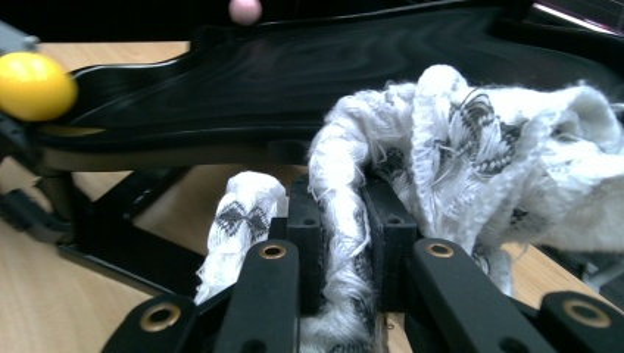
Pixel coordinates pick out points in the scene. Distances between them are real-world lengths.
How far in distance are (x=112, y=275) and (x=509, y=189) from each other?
0.245 metres

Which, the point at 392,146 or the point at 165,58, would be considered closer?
the point at 392,146

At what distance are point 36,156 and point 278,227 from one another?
0.165m

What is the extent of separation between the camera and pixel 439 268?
0.063 m

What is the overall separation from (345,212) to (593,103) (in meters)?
0.070

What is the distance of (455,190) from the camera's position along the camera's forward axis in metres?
0.087

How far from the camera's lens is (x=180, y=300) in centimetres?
6.0

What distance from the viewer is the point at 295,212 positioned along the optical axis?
0.082m

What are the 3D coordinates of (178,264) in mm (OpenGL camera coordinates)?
(-101, -67, -243)

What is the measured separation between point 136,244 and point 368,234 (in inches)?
8.75

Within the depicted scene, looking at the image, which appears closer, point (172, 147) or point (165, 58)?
point (172, 147)

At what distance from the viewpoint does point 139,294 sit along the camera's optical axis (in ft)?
0.727

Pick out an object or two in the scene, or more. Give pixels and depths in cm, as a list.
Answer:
- cloth (470, 147): 8.5 cm

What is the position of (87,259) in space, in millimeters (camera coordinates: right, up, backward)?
(-156, -58, -221)

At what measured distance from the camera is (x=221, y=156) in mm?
147

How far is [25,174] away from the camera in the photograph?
0.264 m

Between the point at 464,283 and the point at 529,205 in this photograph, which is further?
the point at 529,205

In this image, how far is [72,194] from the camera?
200 mm
